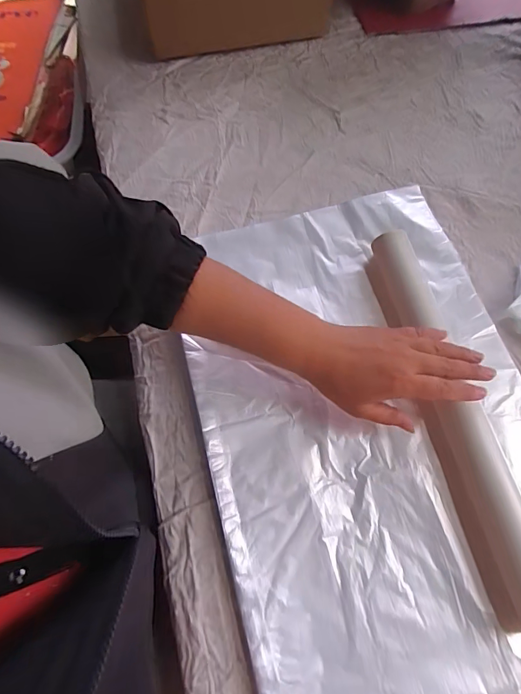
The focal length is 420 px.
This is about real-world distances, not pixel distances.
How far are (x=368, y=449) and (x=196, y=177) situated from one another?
36.3 centimetres

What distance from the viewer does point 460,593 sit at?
0.35 metres

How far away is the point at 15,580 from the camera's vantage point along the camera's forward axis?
232mm

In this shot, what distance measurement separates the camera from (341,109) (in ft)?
1.77

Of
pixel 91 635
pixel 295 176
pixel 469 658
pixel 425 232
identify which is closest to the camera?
pixel 91 635

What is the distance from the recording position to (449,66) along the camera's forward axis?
553 mm

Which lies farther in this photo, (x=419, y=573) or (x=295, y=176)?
(x=295, y=176)

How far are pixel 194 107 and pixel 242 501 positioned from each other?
48.0cm

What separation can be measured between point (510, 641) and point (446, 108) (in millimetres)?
591

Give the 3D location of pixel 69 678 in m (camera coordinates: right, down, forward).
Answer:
(-0.077, 0.135, 0.187)

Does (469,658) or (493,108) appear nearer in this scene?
(469,658)

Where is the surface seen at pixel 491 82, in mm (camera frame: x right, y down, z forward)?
(325, -371, 544)

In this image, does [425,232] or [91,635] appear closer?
[91,635]

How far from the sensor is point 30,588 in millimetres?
237

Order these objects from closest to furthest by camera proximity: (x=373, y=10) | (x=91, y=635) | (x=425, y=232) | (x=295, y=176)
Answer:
1. (x=91, y=635)
2. (x=425, y=232)
3. (x=295, y=176)
4. (x=373, y=10)

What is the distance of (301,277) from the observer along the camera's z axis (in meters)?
0.45

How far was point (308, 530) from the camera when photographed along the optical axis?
36.5 cm

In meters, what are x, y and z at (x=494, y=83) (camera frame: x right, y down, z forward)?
(0.328, -0.371, 0.544)

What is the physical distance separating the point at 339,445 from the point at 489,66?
583mm

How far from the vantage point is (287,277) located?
45.0 cm

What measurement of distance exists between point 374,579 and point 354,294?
10.25 inches

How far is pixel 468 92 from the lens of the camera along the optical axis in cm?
53.6

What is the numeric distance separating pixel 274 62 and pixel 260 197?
0.797 ft
